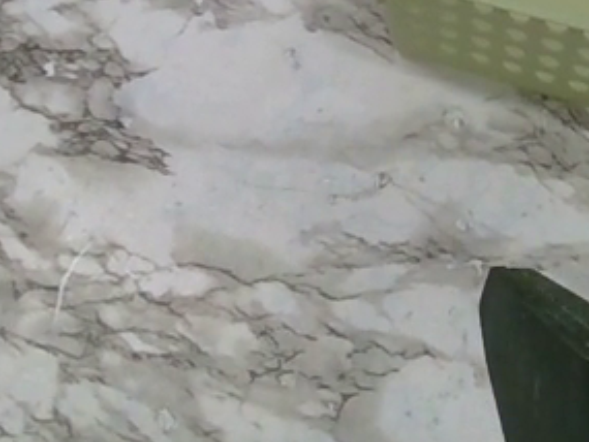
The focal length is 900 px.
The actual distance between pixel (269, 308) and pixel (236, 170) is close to 6.9 cm.
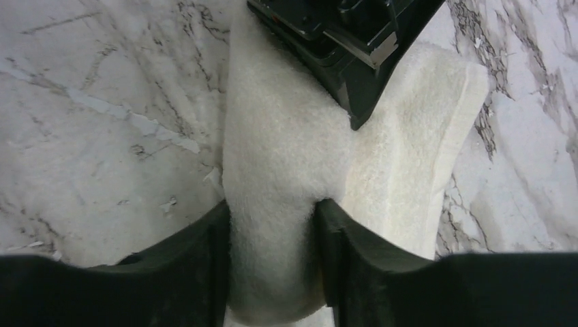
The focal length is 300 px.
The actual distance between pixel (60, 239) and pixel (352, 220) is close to 12.7 cm.
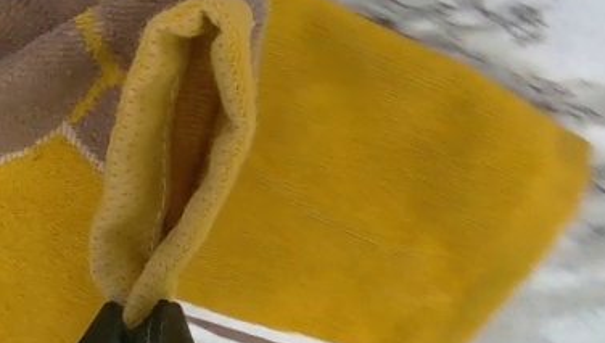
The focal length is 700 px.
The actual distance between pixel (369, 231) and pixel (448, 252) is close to 2.8 cm.
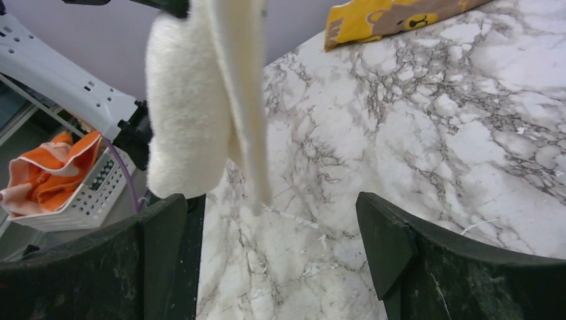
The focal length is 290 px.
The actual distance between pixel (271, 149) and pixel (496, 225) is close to 31.0 cm.
